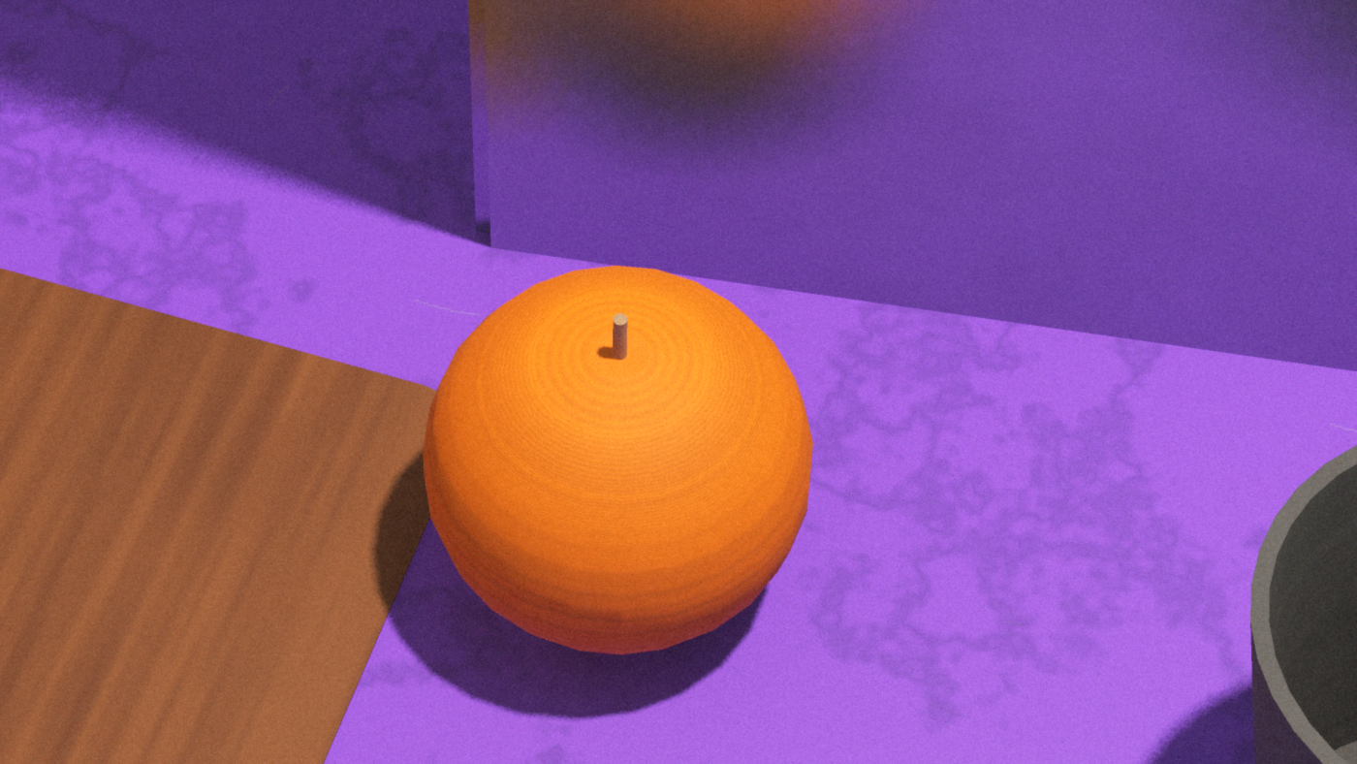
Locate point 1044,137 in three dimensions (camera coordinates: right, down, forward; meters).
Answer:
(0.067, -0.045, 0.736)

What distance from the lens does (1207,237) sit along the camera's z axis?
0.751 metres

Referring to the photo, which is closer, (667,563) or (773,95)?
(667,563)

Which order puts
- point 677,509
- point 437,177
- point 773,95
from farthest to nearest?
point 437,177 → point 773,95 → point 677,509

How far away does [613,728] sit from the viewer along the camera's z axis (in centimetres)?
72.7

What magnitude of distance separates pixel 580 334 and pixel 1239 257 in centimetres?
13.5

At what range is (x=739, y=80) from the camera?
0.737 meters

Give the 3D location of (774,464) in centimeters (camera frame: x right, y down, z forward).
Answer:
(1.7, 1.4, 70.1)

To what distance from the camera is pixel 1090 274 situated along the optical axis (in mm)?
766

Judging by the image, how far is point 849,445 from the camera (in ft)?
2.507

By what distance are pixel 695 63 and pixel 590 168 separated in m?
0.040

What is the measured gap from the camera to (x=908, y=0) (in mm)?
712

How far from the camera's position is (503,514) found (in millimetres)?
694

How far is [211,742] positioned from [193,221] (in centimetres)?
12.0

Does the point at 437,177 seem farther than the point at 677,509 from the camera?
Yes

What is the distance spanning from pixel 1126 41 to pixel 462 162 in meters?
0.154

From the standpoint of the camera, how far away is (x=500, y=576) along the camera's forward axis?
2.302 ft

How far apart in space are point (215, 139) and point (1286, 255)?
0.705 ft

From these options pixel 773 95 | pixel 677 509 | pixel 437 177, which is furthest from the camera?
pixel 437 177

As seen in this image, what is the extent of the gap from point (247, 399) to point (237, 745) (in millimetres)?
76

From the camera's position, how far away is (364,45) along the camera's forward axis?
0.820 meters

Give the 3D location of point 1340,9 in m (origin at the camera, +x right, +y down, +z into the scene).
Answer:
(0.115, -0.065, 0.695)

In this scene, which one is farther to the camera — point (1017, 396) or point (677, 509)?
point (1017, 396)
